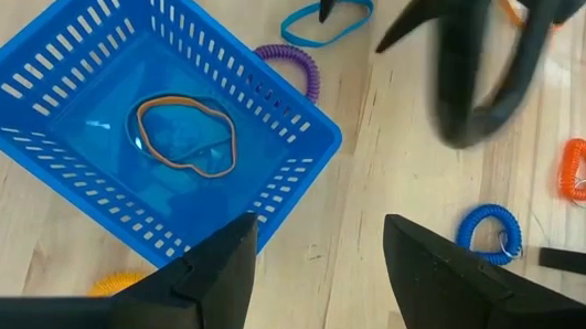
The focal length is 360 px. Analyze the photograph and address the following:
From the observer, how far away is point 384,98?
271 millimetres

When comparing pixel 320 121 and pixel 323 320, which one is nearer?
pixel 320 121

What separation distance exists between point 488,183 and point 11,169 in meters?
0.332

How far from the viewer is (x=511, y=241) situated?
0.275 m

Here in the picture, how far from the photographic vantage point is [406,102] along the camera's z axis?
10.85 inches

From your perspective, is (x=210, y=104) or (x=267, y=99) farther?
(x=210, y=104)

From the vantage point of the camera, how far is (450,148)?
0.280m

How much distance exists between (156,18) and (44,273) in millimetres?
164

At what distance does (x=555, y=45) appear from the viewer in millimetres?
318

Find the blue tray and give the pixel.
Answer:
(49, 65)

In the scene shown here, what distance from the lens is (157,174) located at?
22.4cm

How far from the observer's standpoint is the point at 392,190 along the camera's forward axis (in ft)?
0.868

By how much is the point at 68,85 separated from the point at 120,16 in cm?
5.1

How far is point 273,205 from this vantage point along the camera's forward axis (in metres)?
0.198

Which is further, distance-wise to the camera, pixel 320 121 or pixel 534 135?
pixel 534 135

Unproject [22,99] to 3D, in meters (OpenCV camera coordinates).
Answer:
(-0.142, -0.034, 0.187)

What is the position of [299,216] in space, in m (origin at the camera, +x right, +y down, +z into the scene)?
(0.005, 0.036, 0.246)

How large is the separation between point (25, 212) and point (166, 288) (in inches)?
7.90
